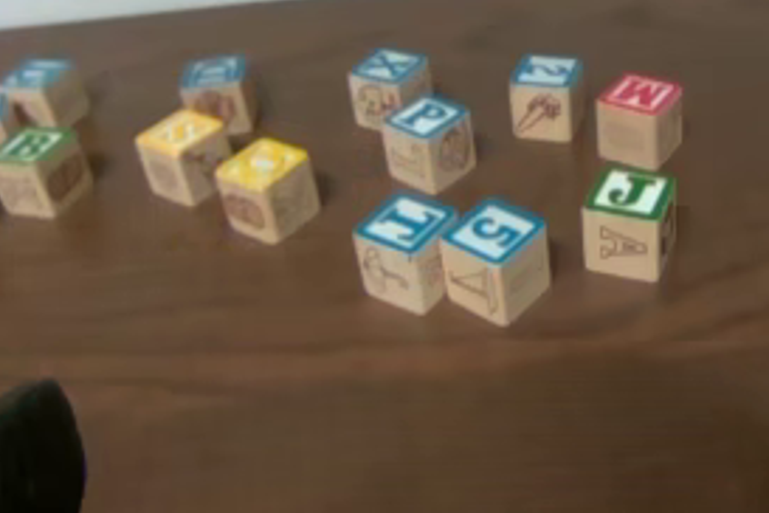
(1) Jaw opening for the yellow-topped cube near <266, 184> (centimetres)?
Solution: Around 3.9 cm
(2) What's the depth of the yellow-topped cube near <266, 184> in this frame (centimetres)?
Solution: Around 37.7 cm
